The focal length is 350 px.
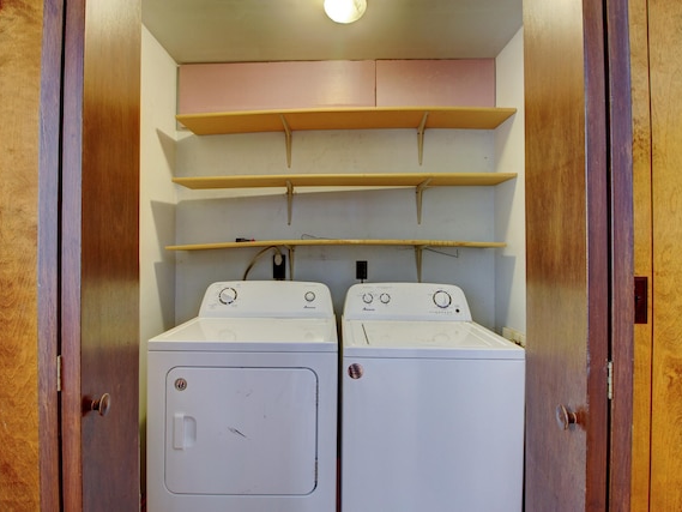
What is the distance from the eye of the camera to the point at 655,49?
25.4 inches

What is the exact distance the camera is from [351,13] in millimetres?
1621

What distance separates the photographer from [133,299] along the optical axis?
784 millimetres

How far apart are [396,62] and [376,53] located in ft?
0.45

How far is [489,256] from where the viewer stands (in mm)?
2197

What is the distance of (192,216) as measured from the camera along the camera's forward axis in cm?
225

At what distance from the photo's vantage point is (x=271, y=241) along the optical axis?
2.01 metres

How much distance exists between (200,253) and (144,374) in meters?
0.77

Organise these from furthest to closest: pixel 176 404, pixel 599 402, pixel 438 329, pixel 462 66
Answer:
pixel 462 66 > pixel 438 329 > pixel 176 404 > pixel 599 402

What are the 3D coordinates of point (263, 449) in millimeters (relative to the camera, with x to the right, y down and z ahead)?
(-303, 751, 1352)

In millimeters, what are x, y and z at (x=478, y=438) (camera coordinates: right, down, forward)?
(536, 708, 1351)

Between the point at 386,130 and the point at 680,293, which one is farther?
the point at 386,130

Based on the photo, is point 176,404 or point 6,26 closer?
point 6,26

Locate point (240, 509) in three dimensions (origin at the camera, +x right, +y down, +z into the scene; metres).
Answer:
(-0.39, 0.99, 1.35)

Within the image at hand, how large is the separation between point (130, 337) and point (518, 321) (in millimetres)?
1856

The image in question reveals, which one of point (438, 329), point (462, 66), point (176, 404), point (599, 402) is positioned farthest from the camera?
point (462, 66)

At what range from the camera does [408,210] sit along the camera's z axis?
7.24 ft

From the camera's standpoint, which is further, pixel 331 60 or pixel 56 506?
pixel 331 60

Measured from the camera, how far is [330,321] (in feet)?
5.97

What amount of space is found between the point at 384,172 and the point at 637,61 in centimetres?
159

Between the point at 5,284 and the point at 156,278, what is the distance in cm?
146

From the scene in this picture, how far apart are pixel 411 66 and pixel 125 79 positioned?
71.8 inches

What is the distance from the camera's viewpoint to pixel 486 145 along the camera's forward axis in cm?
218
